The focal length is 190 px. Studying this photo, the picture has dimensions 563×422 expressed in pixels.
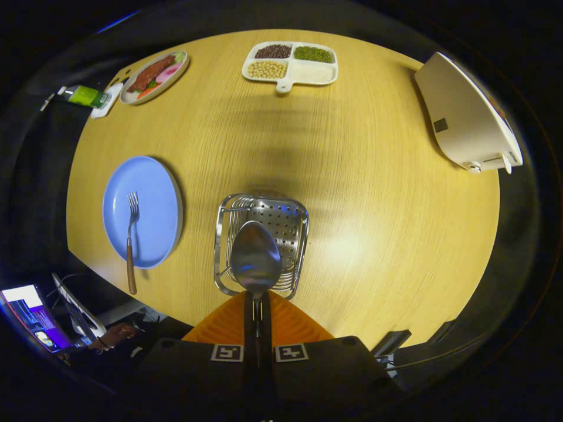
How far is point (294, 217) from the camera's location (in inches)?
8.89

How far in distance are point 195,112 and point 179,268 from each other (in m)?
0.311

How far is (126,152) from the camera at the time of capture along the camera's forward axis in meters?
0.282

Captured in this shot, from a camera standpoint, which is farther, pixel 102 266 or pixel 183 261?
pixel 102 266

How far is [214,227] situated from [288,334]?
8.63 inches

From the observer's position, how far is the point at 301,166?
0.808ft

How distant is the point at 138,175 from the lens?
0.877 feet

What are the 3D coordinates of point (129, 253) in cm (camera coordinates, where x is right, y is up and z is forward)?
(-27.1, -8.6, 25.8)

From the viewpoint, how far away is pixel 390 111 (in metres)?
0.223

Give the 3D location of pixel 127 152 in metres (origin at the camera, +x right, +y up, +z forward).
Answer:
(-0.307, 0.144, 0.282)

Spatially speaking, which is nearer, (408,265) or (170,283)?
(408,265)

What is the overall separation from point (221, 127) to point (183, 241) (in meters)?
0.214

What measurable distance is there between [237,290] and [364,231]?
0.690 feet

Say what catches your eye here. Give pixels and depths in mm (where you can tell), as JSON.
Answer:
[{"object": "white appliance", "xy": [465, 118]}, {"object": "fork", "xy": [130, 262], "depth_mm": 254}, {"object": "spoon", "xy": [255, 258]}, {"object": "round wooden table", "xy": [377, 206], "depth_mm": 234}, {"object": "wire cutlery holder", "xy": [289, 218]}, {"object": "screen", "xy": [31, 314]}]

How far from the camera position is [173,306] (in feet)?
0.956

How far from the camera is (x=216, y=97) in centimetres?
25.8

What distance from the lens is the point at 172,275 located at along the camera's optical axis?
283 mm

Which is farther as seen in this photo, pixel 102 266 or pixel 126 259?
pixel 102 266
